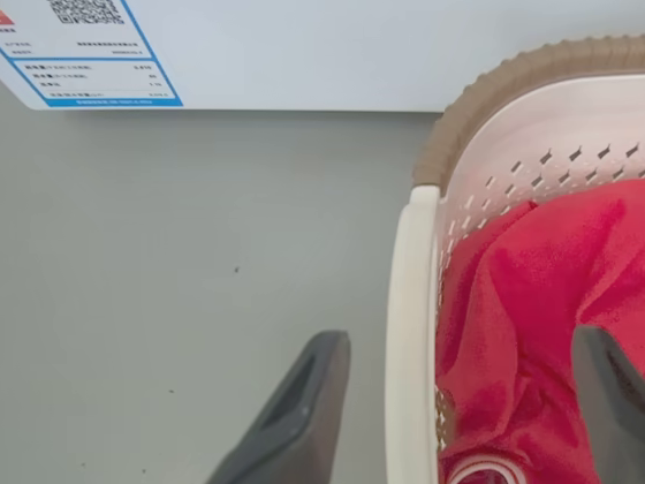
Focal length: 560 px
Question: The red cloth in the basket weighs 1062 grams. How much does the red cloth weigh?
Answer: The red cloth weighs 1062 grams.

Question: Which is closer to the camera if you compare the spot near [408, 380] and the surface at [605, 22]?
Answer: The spot near [408, 380].

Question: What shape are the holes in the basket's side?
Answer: Small diamonds

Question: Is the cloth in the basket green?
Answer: No, it's red.

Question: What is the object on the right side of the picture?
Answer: It is a white plastic basket with a brown section on its rim.

Question: Estimate the camera's range to the blue energy label near [36, 14].
Answer: ~278 mm.

